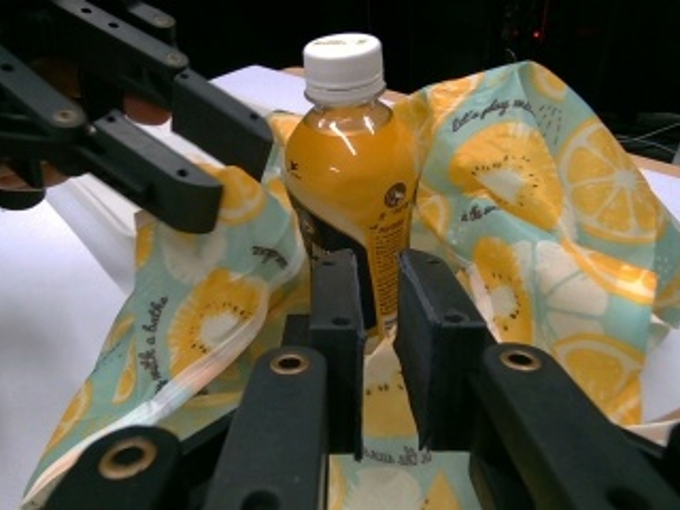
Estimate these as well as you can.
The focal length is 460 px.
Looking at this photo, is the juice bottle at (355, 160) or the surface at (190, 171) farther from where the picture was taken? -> The juice bottle at (355, 160) is farther.
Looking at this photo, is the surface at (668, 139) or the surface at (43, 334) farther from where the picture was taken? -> The surface at (668, 139) is farther.
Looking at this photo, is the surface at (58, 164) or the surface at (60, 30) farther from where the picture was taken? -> The surface at (60, 30) is farther.
